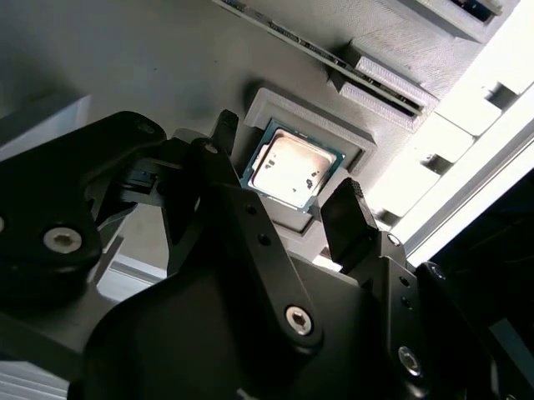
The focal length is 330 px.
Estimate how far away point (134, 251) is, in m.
0.20
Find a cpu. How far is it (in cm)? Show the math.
Location: (290, 164)
Endpoints: (255, 150), (324, 186)
Size in the image = sqrt((324 - 255)^2 + (186 - 150)^2) = 78 px
True size: about 3.7 cm
Depth = focal length * true size / size in the image = 330 * 3.7 / 78 = 15.7 cm
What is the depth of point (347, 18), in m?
0.13
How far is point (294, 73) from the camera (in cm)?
14.2
